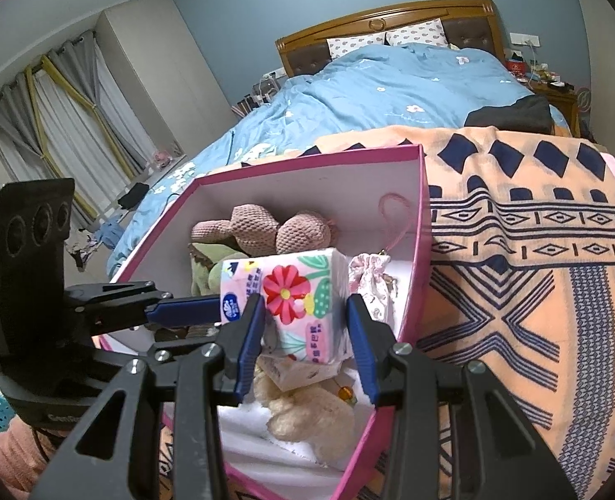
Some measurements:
Prompt: Let me know the depth of the surface at <235, 20>.
Options: 158 cm | 450 cm | 267 cm
Response: 158 cm

Prompt: How far back from the lens is the surface at <159, 41>?
Options: 1353 cm | 655 cm | 317 cm | 153 cm
Response: 153 cm

Prompt: Depth to the surface at <286, 139>, please.
Options: 43 cm | 140 cm | 253 cm | 78 cm
Response: 78 cm

Prompt: Please report the distance between the lens and the surface at <475, 131>.
Options: 29 cm | 48 cm
Response: 29 cm

Prompt: At what distance from the camera does the surface at <221, 60> appear?
Options: 435 cm | 200 cm | 136 cm | 295 cm
Response: 200 cm

Prompt: Which is farther away in this picture, the surface at <466, 290> or the surface at <332, 316>?
Options: the surface at <466, 290> | the surface at <332, 316>
Response: the surface at <466, 290>

Prompt: Let me check the distance from the surface at <332, 316> to the surface at <221, 60>.
Options: 155 cm | 84 cm | 287 cm
Response: 287 cm

